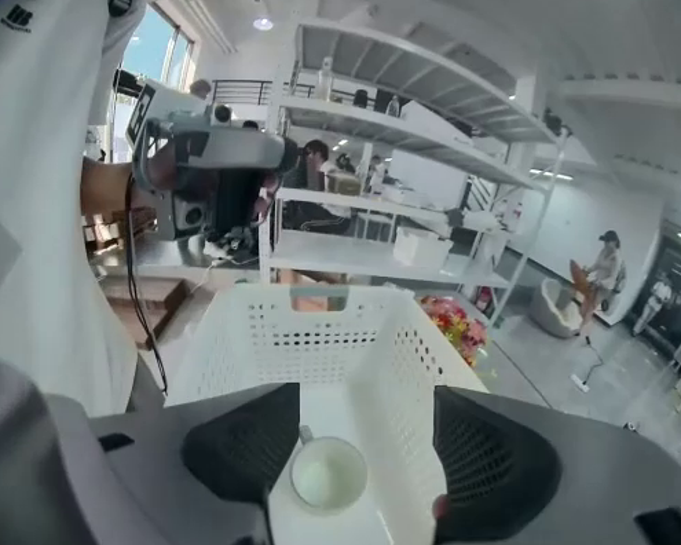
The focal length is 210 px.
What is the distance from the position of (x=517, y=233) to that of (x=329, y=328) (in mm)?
1809

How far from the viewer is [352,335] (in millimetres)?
323

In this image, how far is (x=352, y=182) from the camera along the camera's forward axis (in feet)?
3.37

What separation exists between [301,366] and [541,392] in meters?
2.15

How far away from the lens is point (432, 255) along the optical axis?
135.1cm

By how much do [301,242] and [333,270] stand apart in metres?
0.36

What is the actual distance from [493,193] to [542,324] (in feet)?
6.24

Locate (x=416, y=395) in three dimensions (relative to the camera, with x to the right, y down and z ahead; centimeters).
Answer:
(9.7, 16.2, 23.4)

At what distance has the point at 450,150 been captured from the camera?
3.548 ft

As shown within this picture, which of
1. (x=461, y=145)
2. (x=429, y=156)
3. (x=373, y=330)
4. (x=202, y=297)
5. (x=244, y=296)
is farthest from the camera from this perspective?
(x=202, y=297)

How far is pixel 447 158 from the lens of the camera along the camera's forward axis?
132.8 cm

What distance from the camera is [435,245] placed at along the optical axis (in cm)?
132.0

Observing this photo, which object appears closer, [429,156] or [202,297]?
[429,156]

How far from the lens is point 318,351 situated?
1.068ft

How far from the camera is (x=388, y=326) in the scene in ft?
1.04

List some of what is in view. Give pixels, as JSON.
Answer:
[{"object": "cup", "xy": [328, 471]}]

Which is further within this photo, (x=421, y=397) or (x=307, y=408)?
(x=307, y=408)

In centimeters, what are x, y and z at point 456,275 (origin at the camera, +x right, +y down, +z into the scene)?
(86.4, 1.9, 141.1)
